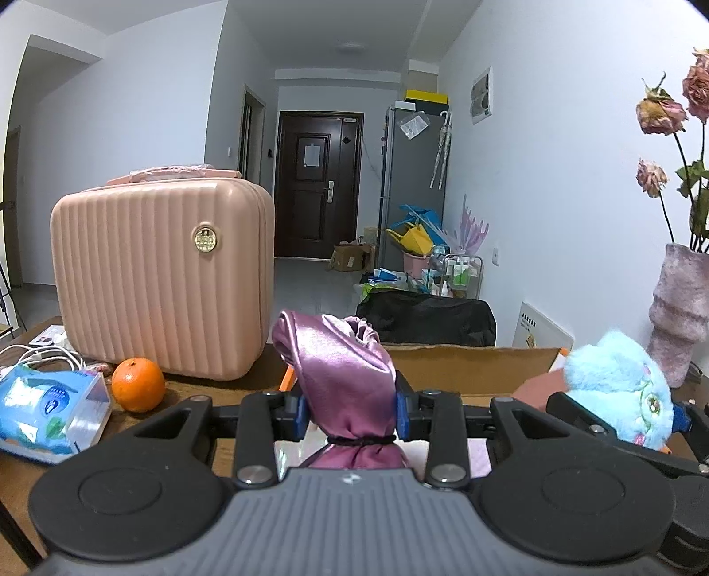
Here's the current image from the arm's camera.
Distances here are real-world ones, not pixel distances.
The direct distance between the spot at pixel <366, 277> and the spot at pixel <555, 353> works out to 3.08 meters.
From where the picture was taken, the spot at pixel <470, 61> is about 1.91 meters away.
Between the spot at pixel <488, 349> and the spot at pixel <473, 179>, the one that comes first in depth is the spot at pixel <488, 349>.
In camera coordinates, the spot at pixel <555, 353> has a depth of 0.36 meters.
